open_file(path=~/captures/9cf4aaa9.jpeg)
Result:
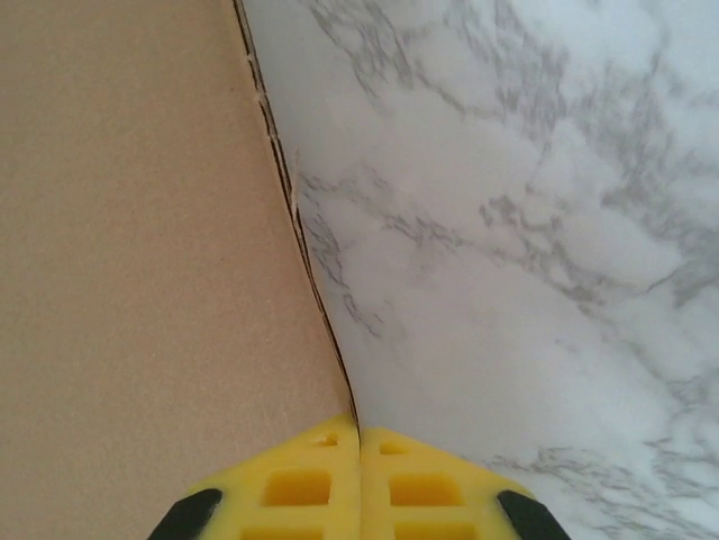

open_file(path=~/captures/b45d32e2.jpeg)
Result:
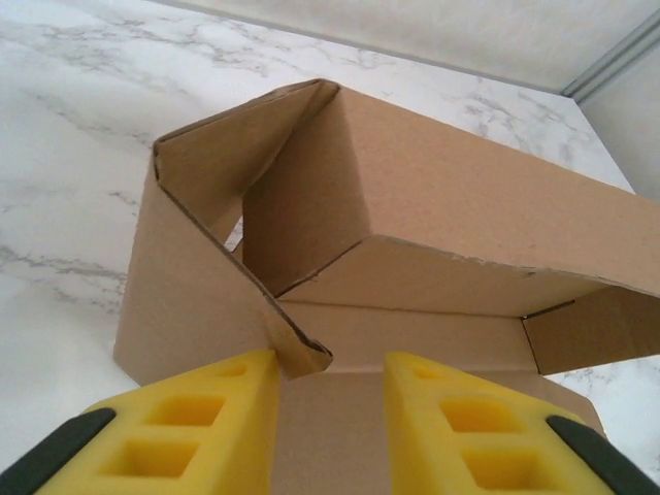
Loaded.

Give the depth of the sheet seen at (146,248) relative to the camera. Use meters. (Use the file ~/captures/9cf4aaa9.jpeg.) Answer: About 0.171m
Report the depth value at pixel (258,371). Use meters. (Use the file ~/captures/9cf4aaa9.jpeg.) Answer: About 0.163m
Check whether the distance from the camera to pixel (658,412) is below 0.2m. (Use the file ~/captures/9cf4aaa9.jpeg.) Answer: Yes
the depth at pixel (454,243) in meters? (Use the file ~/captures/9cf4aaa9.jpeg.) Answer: About 0.159m
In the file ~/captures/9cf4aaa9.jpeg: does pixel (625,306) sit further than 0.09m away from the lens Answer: Yes
